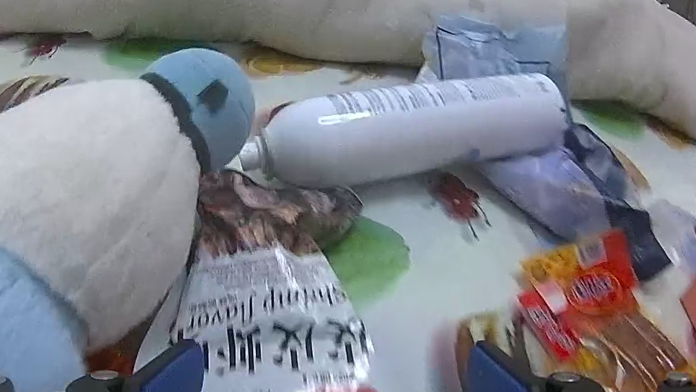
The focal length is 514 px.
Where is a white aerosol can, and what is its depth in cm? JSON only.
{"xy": [420, 121], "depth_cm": 30.8}
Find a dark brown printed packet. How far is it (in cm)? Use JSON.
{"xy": [270, 208], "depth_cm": 25.0}
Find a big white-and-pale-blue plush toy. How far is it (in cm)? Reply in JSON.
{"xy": [16, 211], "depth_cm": 13.9}
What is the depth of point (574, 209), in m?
0.32
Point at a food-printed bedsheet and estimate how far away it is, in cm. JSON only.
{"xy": [407, 252], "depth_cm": 30.4}
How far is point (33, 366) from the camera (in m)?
0.12
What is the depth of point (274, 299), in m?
0.22
